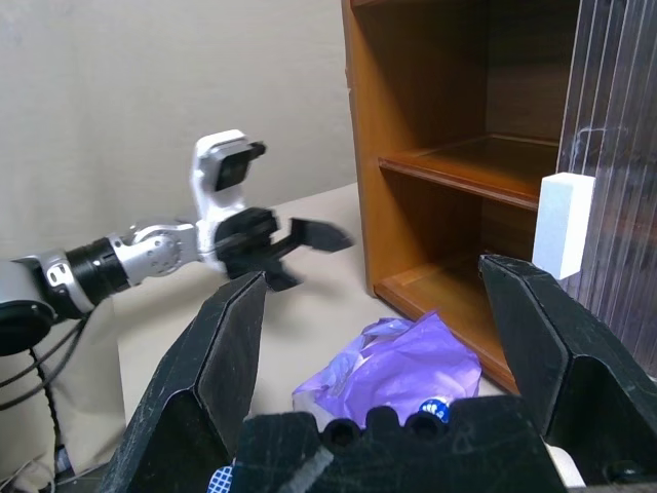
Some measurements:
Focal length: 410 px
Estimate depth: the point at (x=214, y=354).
7 cm

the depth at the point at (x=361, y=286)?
49 cm

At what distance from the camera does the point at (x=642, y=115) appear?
20 cm

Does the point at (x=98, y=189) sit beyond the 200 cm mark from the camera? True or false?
false

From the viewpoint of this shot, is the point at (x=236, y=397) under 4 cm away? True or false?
false

